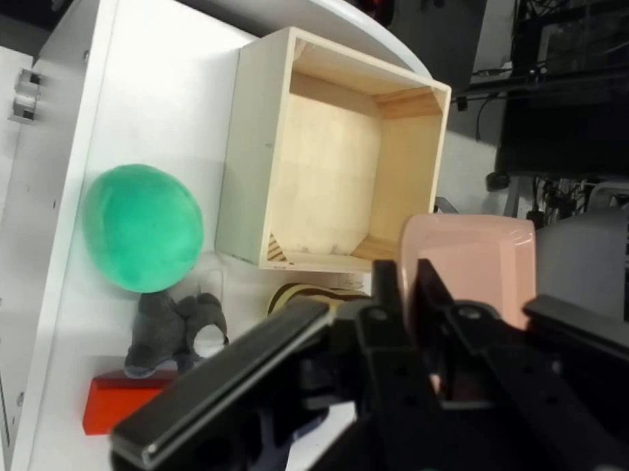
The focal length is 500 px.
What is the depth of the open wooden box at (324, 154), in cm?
34.4
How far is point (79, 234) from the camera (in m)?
0.276
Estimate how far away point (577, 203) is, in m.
1.994
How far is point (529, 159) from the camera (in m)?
1.743
